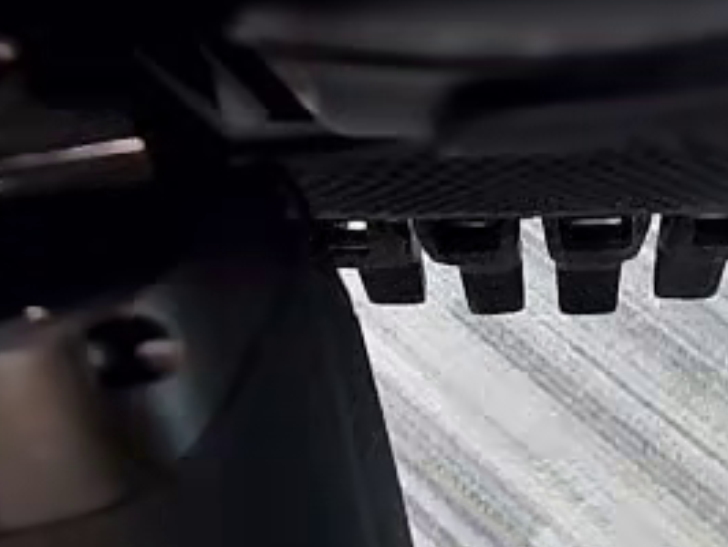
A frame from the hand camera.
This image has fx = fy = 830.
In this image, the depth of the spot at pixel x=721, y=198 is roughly 6.6 cm.
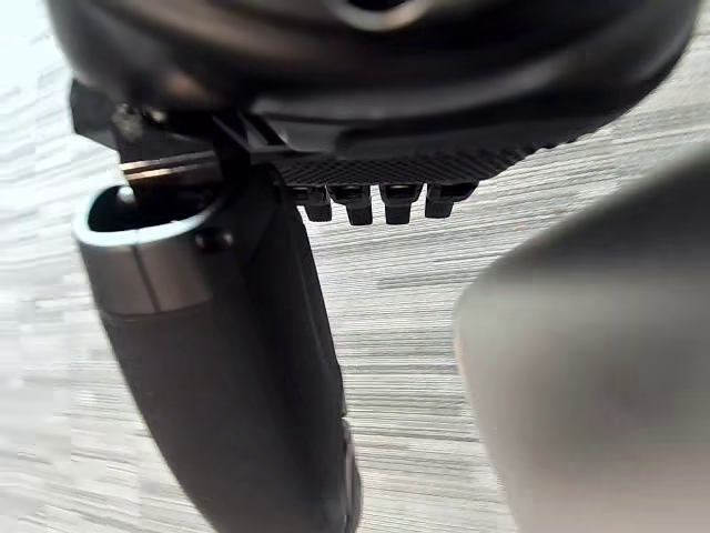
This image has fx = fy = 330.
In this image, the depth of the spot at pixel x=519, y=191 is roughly 57.7 cm.
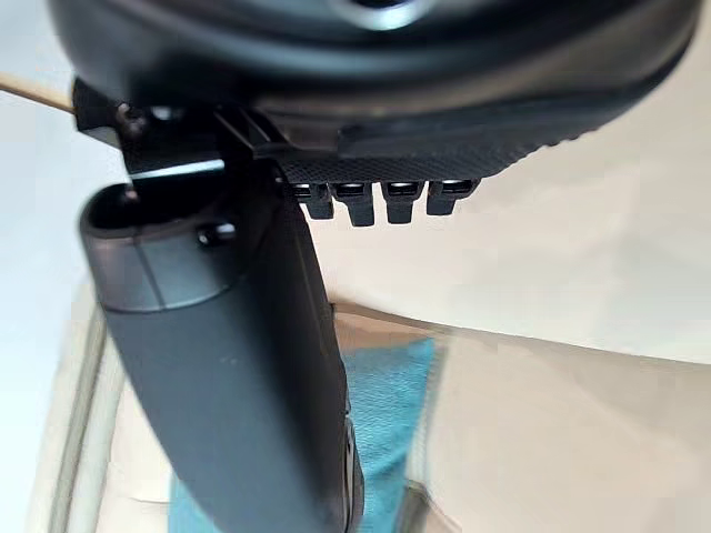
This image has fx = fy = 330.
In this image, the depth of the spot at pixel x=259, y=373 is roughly 5.3 cm.
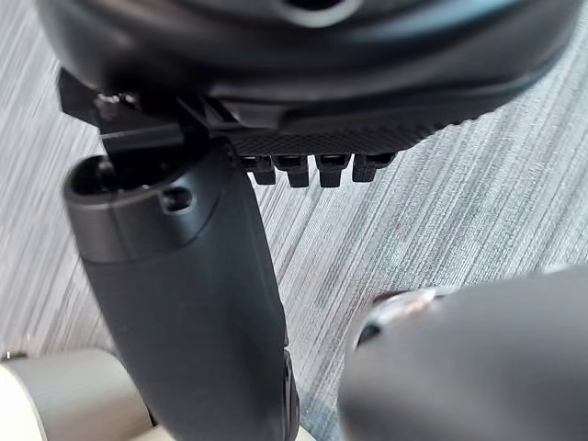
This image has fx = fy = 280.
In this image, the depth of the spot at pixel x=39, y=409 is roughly 57.6 cm.
